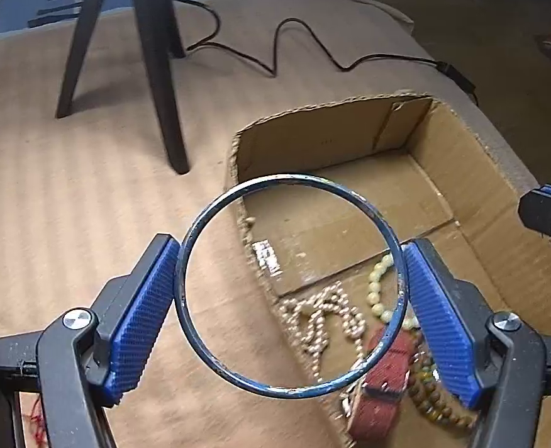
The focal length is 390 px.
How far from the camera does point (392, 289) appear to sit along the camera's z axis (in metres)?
0.248

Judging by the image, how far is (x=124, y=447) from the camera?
0.588ft

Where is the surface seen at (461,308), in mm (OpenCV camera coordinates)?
(41, 21, 79)

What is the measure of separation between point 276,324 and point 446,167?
0.562ft

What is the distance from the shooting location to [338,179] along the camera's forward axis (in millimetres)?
283

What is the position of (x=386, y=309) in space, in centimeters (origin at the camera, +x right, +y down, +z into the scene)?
(7.0, 5.7, 23.9)

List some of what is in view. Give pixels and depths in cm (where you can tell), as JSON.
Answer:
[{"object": "black tripod", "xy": [153, 12], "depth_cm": 20.3}, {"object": "thin blue metal bangle", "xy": [187, 249]}, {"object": "red strap", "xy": [382, 387], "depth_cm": 16.0}, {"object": "cardboard box", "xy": [478, 191], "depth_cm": 25.5}]

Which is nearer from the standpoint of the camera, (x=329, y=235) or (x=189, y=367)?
(x=189, y=367)

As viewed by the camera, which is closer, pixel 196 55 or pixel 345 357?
pixel 345 357

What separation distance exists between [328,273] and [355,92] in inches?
7.53

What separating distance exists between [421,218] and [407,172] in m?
0.043

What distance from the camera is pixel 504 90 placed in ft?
3.183

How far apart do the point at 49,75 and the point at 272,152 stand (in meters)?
0.230

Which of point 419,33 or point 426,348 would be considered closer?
point 426,348

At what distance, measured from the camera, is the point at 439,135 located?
10.67 inches

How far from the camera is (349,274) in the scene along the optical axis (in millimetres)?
247

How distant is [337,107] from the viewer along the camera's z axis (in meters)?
0.240

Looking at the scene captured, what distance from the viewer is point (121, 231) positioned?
243mm
